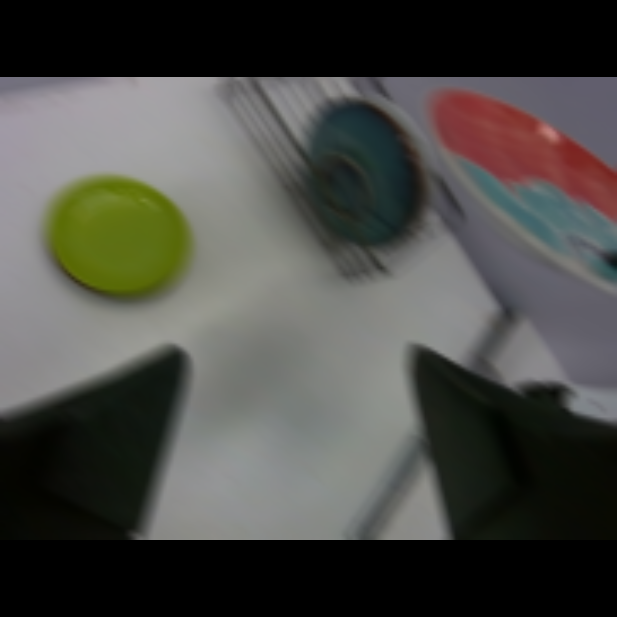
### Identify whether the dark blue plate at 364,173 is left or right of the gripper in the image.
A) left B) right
B

